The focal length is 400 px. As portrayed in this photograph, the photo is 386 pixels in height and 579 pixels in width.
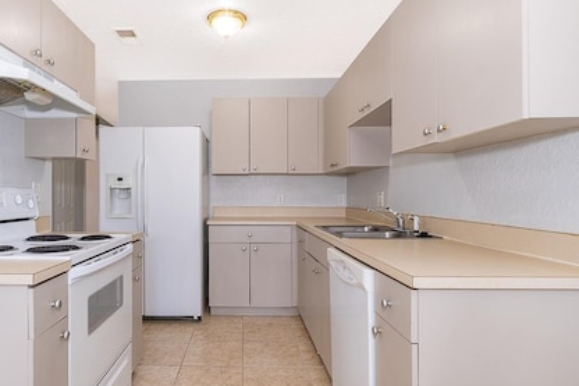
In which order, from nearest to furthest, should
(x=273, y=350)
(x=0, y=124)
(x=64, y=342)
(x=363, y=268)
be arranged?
(x=64, y=342)
(x=363, y=268)
(x=0, y=124)
(x=273, y=350)

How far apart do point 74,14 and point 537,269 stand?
117 inches

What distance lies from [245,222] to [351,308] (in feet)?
6.55

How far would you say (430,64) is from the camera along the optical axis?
1.67 m

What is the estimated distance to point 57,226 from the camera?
2855 mm

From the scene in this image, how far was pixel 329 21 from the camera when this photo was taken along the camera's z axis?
2.97m

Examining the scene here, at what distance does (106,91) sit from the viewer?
382 cm

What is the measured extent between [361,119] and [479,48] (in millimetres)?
1330

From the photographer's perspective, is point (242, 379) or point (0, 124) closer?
point (0, 124)

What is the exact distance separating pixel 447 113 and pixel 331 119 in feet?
6.61

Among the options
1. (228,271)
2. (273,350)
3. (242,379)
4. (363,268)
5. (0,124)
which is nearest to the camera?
(363,268)

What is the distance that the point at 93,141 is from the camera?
8.03ft

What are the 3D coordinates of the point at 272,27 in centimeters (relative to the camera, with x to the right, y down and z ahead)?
(-15, -125, 301)

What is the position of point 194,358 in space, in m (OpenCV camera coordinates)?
(-0.65, 1.12, 2.60)

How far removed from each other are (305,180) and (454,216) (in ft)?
7.29

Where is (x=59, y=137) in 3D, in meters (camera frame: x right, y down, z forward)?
(-1.35, -0.33, 2.15)

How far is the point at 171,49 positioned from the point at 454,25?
8.18 ft

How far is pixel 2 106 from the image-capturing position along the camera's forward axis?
1851mm

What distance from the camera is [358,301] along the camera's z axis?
1601mm

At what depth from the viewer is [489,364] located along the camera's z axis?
3.92ft

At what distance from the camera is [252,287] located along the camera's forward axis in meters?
3.57

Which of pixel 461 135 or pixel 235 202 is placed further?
pixel 235 202

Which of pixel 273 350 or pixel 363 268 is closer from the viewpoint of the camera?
pixel 363 268
